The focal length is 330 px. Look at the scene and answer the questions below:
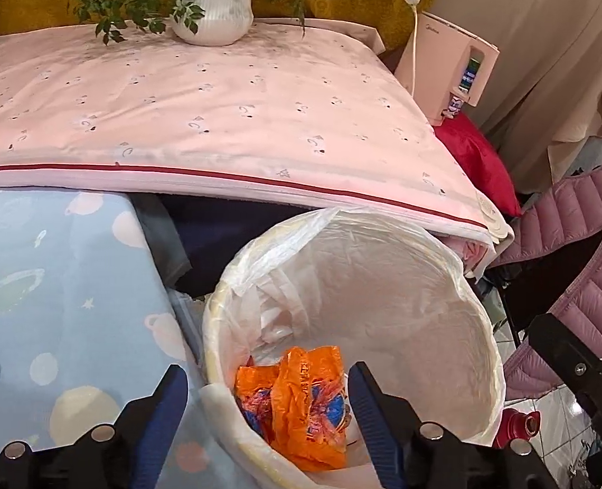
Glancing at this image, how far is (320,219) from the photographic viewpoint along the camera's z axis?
0.909 ft

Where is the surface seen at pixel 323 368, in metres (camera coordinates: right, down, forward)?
(0.027, 0.138, 0.346)

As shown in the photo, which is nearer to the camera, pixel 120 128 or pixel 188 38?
pixel 120 128

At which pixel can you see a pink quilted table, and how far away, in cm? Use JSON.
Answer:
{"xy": [170, 114], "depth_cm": 31.6}

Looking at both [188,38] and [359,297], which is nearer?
[359,297]

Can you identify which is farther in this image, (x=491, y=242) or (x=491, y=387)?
(x=491, y=242)

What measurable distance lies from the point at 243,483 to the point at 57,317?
173mm

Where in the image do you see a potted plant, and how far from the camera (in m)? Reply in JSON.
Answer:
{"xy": [215, 11], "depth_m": 0.459}

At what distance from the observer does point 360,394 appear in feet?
0.332

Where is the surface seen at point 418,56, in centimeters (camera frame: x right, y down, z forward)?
(25.0, -39.4, 56.2)

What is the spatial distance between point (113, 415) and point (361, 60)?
750mm

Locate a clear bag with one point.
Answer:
(423, 320)

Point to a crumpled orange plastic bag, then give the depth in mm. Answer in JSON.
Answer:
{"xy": [302, 405], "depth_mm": 304}

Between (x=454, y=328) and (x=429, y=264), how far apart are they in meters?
0.068

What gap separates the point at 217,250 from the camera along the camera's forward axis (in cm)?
54.7

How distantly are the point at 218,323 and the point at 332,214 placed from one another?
13.7 centimetres

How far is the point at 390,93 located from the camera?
537 millimetres

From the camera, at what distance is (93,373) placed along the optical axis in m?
0.165

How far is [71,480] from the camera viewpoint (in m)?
0.043

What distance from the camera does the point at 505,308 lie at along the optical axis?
0.691 meters

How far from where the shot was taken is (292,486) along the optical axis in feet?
0.468
